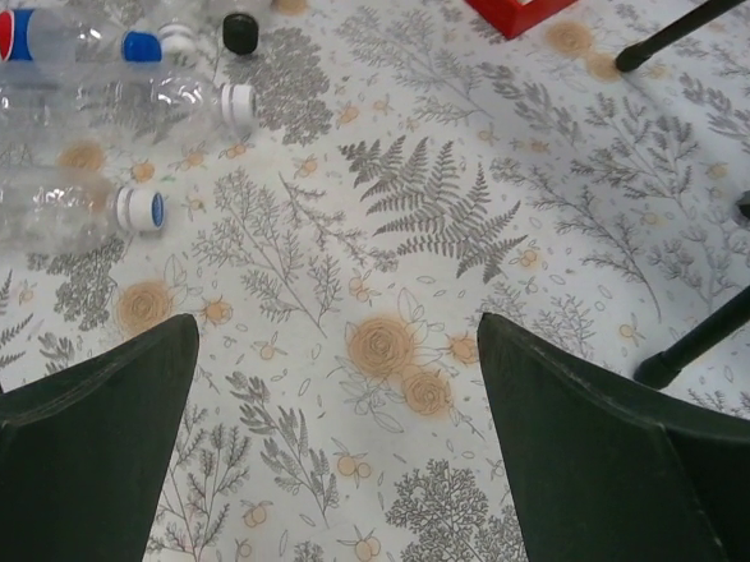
Q: If a card slides sideways across the lens and the bottle near [32, 210] is still visible after the dark cap near [240, 28] is hidden, which side did the card come from, left or right?
A: Right.
Q: If you widened the canvas to add room next to the bottle near [32, 210] on the side away from the dark cap near [240, 28], which edge would you extend, left or right?
A: Left.
Q: Should someone push the white screw cap near [141, 207] rightward, as the camera sees it, to bring it within the gripper's reach?
A: Yes.
